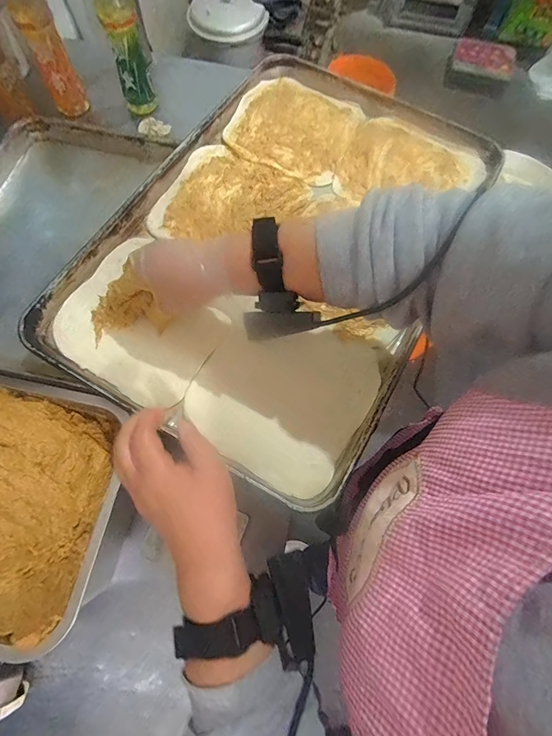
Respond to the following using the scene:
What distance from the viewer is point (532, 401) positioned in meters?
0.222

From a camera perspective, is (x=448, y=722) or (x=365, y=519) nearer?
(x=448, y=722)

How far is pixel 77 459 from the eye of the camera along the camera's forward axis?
1.381ft

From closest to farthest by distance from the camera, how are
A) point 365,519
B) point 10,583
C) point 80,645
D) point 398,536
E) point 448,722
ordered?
point 448,722, point 398,536, point 365,519, point 10,583, point 80,645

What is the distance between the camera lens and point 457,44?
6.964 feet

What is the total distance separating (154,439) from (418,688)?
0.733 ft

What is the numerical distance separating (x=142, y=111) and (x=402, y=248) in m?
0.818

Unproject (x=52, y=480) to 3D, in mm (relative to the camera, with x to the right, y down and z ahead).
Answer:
(-273, 138, 412)

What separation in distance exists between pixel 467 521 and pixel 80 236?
0.561m

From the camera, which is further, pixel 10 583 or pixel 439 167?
pixel 439 167

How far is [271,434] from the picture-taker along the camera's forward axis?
377mm

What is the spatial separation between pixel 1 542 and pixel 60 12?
51.00 inches

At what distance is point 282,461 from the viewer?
36.9 centimetres

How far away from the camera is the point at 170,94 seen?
0.897 meters

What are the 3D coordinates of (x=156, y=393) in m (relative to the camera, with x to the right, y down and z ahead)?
(-0.136, 0.029, 0.388)

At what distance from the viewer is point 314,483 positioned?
0.360 metres

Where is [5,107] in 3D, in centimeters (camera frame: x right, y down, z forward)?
(-54.0, -51.6, 71.2)

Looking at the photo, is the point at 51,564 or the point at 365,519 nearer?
the point at 365,519

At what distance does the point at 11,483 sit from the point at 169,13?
5.646 feet

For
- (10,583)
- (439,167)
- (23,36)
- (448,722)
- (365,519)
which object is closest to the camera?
(448,722)

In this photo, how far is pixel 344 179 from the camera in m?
0.532

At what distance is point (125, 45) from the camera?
691 millimetres

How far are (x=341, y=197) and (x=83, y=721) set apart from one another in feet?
2.506
